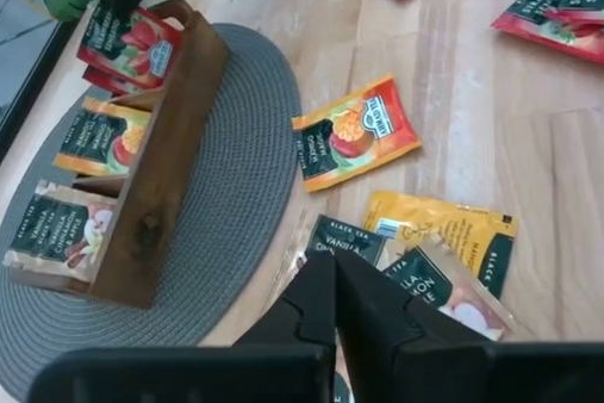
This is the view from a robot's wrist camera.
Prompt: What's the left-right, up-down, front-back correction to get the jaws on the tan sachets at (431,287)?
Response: Right by 5.4 cm, down by 4.7 cm, forward by 5.6 cm

